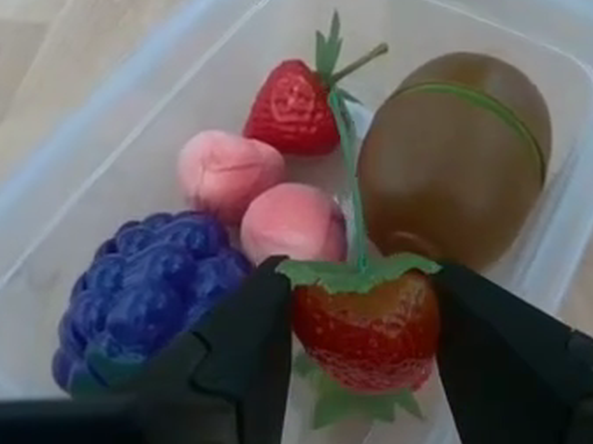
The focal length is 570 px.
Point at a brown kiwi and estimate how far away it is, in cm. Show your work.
Position in the image: (455, 155)
Edges: (363, 142), (544, 173)
Apparent span = sqrt((544 - 363)^2 + (173 - 142)^2) = 184 px
Actual span ≈ 4.8 cm
Distance from the camera = focal length * actual span / apparent span = 570 * 4.8 / 184 = 14.9 cm
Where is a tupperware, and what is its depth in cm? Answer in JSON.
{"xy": [37, 218], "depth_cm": 19.3}
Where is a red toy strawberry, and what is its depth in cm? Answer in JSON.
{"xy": [290, 123], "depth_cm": 17.5}
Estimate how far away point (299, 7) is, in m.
0.24
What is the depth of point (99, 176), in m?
0.20
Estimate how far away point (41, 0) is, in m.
0.25
